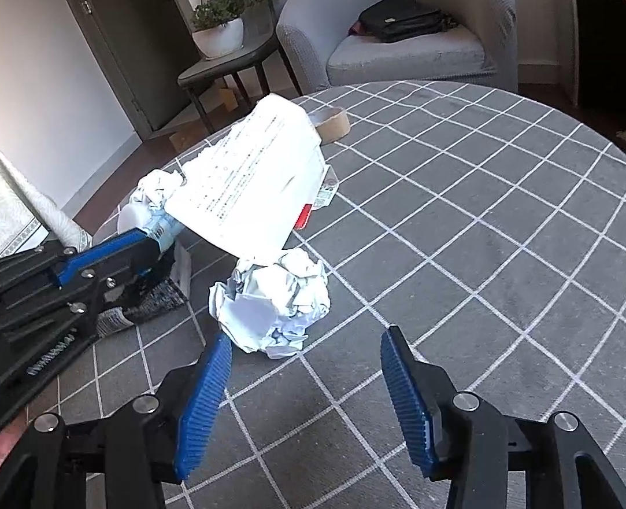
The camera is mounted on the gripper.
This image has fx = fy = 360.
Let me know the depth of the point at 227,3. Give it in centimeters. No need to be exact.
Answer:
108cm
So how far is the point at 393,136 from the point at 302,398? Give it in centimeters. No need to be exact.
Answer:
21cm
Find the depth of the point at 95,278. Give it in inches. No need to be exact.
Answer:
6in
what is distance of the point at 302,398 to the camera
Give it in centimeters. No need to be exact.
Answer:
15cm
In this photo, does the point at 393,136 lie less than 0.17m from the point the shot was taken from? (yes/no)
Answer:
No
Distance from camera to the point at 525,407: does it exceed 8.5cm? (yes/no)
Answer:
Yes
